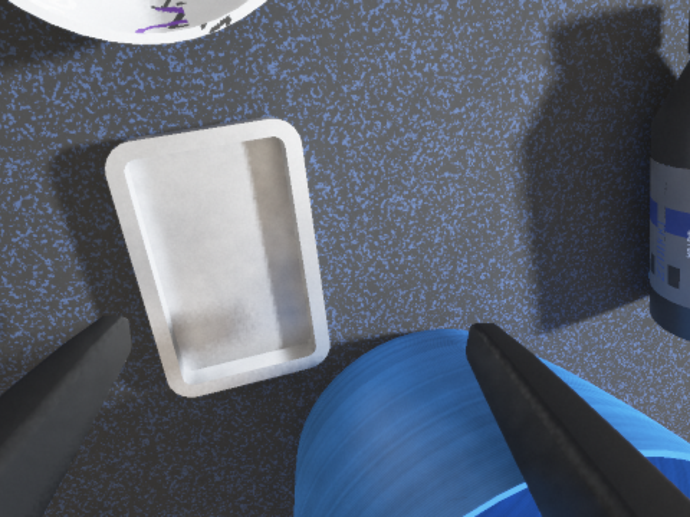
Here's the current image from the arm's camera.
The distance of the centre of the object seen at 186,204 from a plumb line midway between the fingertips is 1.9 centimetres.
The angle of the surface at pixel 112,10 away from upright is 35°.
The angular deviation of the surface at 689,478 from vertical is 3°.
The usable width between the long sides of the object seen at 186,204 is 4.6 centimetres.
